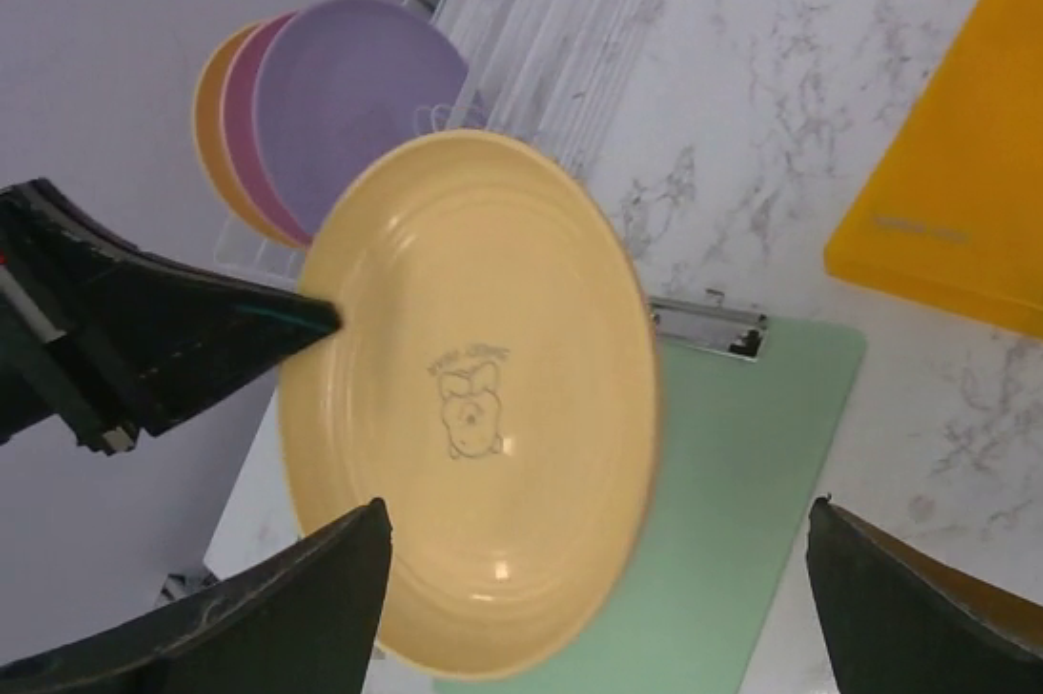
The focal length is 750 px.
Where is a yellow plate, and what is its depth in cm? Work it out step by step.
Location: (481, 395)
Edges: (470, 130), (470, 677)
Apparent span = 677 - 130 = 547 px
Physical span ~ 19.1 cm
Distance from the camera = focal length * physical span / apparent span = 750 * 19.1 / 547 = 26.2 cm
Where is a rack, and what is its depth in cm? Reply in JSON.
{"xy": [548, 29], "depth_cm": 68.8}
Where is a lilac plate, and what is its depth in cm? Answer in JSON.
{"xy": [353, 77], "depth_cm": 55.9}
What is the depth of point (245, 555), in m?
0.732
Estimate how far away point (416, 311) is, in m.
0.311
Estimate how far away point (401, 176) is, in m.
0.291
